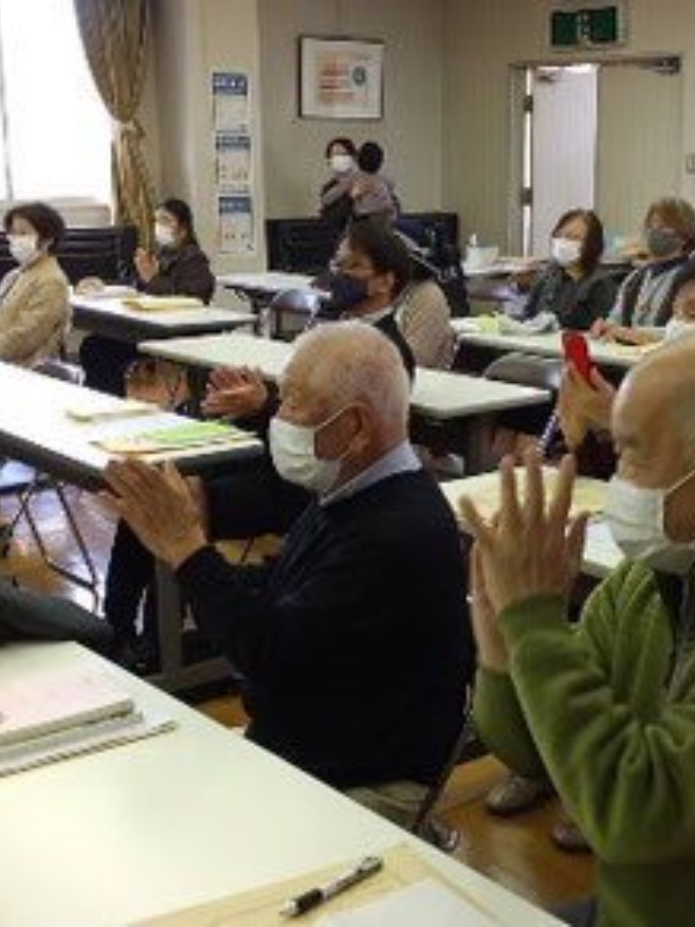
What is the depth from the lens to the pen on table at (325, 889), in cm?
140.0
